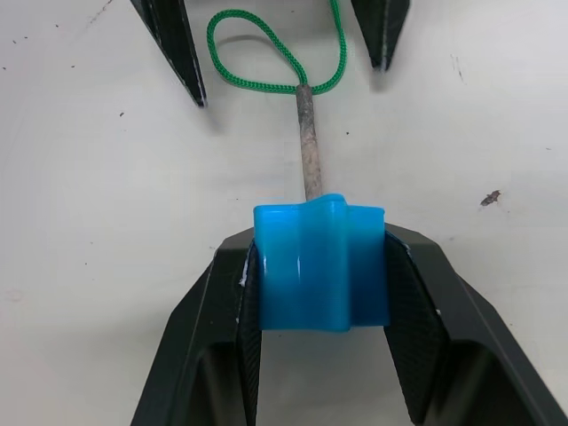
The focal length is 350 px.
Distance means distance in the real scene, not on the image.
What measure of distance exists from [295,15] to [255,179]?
0.214ft

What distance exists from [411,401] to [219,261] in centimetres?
4.8

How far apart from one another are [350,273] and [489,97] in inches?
3.32

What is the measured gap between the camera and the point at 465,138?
0.11 meters

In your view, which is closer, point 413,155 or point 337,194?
point 337,194

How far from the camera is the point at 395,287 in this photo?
0.07m

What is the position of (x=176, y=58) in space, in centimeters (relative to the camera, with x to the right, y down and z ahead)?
(-3.0, -4.3, 9.7)

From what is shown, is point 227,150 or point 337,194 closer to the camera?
point 337,194

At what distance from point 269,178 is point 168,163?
0.03m

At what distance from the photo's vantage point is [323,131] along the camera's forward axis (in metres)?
0.11

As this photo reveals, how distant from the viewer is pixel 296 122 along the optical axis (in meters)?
0.11

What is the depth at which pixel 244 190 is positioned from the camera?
10.8cm

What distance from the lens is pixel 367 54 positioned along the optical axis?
0.393ft

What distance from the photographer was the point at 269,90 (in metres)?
0.12

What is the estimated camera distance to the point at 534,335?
9.3 cm

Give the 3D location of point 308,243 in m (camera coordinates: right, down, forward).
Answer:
(0.005, 0.008, 0.079)

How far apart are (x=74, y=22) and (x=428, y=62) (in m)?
0.13

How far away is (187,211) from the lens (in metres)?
0.11

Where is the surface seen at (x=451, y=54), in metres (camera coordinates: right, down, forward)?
(0.058, -0.054, 0.120)

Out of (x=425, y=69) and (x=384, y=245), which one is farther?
(x=425, y=69)

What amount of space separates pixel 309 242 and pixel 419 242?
24 mm
